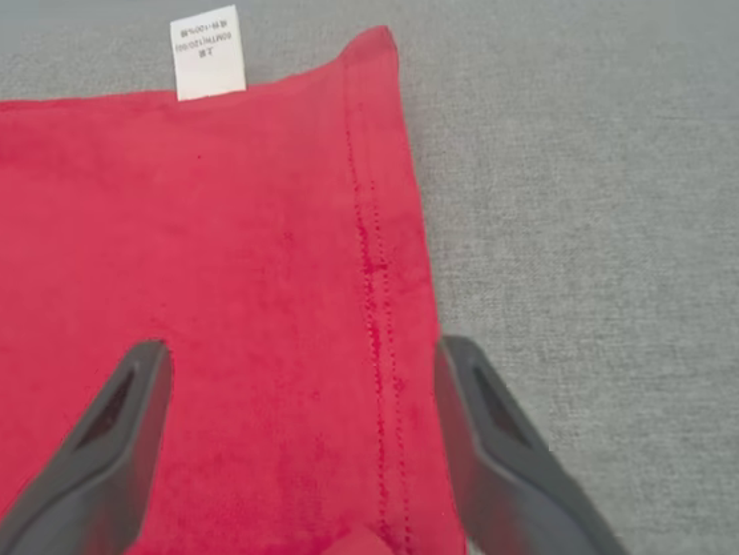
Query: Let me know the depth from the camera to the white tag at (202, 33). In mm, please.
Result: Its depth is about 231 millimeters.
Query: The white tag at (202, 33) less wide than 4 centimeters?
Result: Yes
